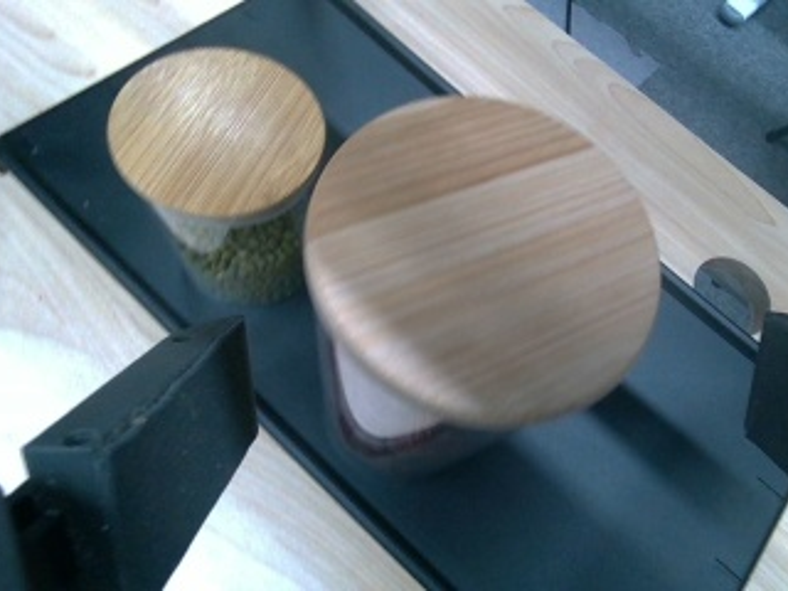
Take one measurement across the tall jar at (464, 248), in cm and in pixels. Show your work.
Actual span ≈ 9.0 cm
Opposite edges: (329, 165), (636, 353)
Span in the image = √((636 - 329)² + (353 - 165)²) = 360 px
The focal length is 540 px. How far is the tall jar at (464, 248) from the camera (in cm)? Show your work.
Depth = focal length × actual span / span in the image = 540 × 9.0 / 360 = 13.5 cm
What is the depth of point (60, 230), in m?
0.30
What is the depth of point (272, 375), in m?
0.29
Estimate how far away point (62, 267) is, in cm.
29.5
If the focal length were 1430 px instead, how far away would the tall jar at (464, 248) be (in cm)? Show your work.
Depth = focal length × actual span / span in the image = 1430 × 9.0 / 360 = 35.8 cm
